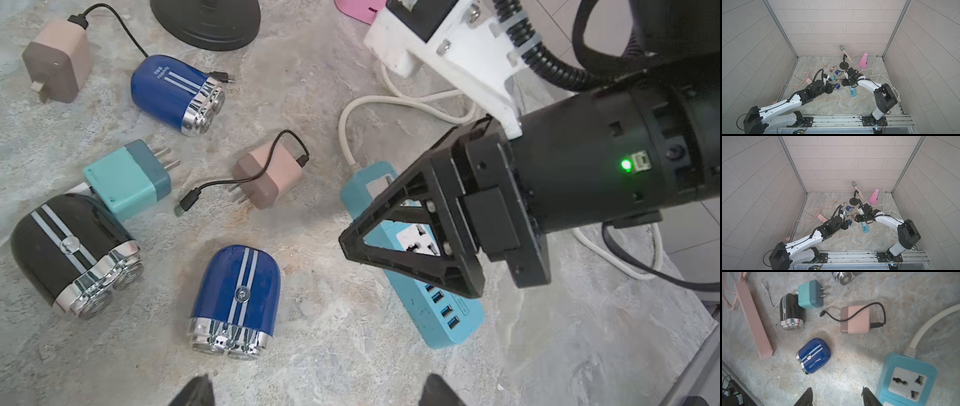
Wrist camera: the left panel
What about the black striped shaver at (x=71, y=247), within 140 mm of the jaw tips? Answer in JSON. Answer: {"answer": false}
